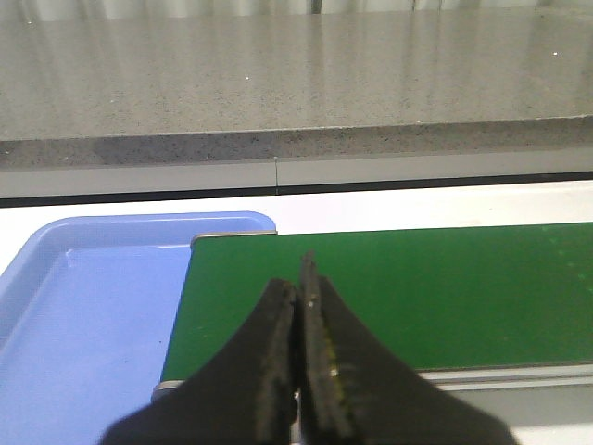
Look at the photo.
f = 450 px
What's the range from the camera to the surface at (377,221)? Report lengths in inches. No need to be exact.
22 inches
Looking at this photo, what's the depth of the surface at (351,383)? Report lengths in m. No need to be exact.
0.07 metres
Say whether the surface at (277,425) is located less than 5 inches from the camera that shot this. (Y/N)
Y
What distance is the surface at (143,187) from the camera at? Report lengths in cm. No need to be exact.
60 centimetres
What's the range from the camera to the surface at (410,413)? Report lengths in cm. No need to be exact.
6 centimetres
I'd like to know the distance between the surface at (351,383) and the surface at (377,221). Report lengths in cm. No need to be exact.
49 centimetres
